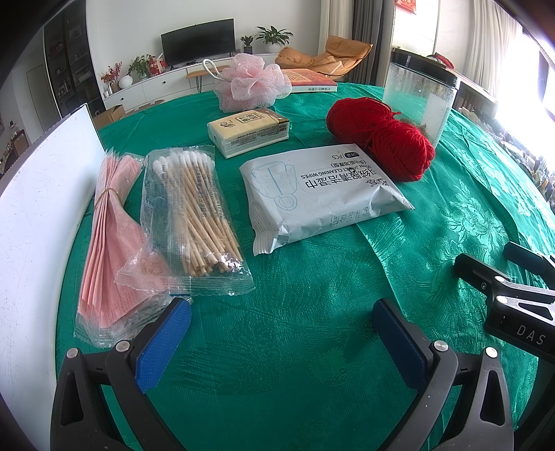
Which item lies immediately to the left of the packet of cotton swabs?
A pink item in clear plastic packaging
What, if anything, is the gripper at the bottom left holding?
The gripper at the bottom left is not holding anything.
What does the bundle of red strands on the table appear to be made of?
Yarn
Need depth of the book located at column 309, row 80 from the camera. (in cm) Just the number.
32.7
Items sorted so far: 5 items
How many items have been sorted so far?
Five items have been sorted so far.
If you measured from the camera, how much farther would the spot at pixel column 407, row 271 be than the spot at pixel column 435, row 337? (in cm) Just the number.
2.8
